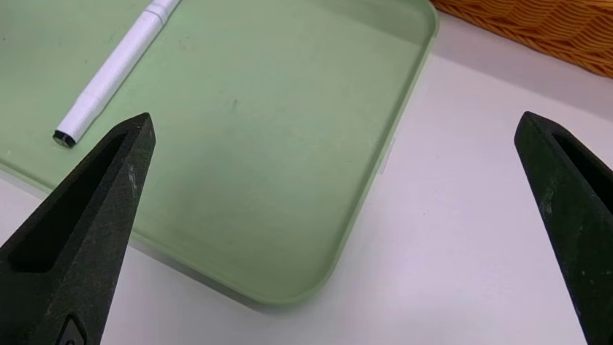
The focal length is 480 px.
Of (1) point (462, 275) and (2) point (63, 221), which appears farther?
(1) point (462, 275)

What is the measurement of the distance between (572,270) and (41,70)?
351 mm

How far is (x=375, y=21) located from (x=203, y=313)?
0.822ft

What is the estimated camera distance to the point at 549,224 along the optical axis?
0.349ft

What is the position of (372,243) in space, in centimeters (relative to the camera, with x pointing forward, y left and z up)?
(29.4, -4.0, -4.3)

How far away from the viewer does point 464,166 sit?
322mm

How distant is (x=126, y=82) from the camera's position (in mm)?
332

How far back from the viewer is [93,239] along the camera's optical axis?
0.271 feet

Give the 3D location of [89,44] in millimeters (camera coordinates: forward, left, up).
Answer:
(344, 162, 96)

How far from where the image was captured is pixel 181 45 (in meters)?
0.35

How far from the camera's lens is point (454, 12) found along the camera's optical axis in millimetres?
376

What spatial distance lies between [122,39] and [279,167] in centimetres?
14.8

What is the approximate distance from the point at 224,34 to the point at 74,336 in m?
0.31

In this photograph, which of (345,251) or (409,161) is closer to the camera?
(345,251)

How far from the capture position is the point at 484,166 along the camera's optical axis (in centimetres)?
32.3

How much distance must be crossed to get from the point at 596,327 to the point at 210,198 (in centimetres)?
23.9

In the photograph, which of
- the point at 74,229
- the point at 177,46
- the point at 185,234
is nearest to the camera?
the point at 74,229

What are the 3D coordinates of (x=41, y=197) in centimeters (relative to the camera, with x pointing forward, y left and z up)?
(29.3, 16.7, -1.6)

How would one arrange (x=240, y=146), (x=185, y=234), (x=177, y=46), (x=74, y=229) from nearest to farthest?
(x=74, y=229)
(x=185, y=234)
(x=240, y=146)
(x=177, y=46)

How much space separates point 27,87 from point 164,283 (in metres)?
0.18

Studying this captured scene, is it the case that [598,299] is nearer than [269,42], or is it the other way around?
[598,299]

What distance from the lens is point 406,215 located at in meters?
0.30

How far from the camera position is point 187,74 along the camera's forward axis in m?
0.34
